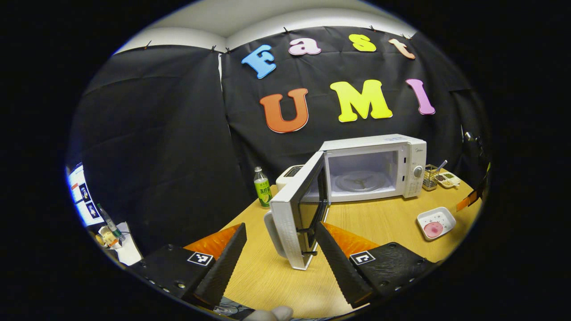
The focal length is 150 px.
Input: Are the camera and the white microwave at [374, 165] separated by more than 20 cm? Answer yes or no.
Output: yes
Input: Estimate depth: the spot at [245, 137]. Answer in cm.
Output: 84.2 cm
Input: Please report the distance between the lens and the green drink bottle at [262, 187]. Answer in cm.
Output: 53.2 cm
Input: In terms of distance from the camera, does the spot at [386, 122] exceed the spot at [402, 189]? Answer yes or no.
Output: yes
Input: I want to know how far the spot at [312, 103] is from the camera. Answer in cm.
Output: 72.6 cm
